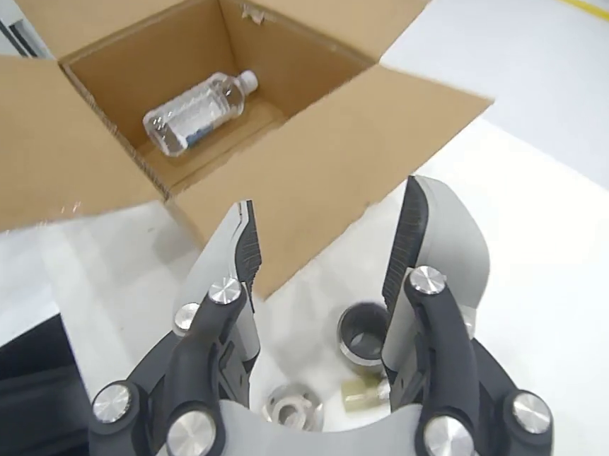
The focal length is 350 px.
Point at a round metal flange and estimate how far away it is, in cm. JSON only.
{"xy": [292, 406], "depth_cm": 31.6}
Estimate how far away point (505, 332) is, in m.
0.329
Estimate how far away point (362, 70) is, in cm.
35.4
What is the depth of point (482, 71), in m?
1.523
